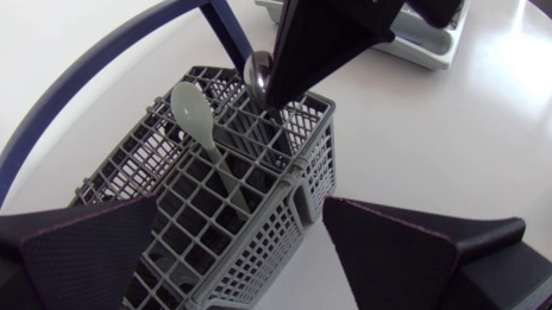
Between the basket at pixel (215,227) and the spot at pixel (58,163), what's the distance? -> 480 millimeters.
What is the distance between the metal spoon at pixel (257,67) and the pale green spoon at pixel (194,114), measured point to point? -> 47 millimeters.
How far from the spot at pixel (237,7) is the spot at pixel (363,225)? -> 630 millimeters.
